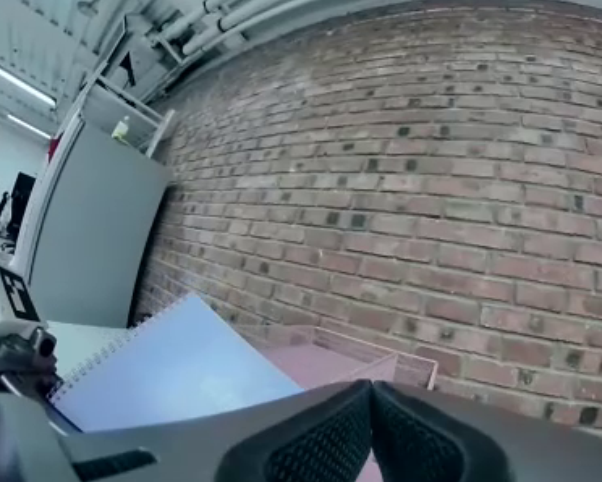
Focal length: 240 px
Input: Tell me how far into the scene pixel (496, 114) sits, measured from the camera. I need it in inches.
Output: Roughly 19 inches from the viewpoint.
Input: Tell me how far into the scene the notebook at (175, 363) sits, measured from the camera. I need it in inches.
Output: Roughly 8 inches from the viewpoint.
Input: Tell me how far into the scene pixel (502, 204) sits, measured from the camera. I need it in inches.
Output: Roughly 17 inches from the viewpoint.
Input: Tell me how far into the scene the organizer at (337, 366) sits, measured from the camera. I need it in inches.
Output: Roughly 20 inches from the viewpoint.
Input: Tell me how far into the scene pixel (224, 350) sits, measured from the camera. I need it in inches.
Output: Roughly 8 inches from the viewpoint.
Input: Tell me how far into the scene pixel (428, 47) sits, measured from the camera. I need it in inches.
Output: Roughly 27 inches from the viewpoint.
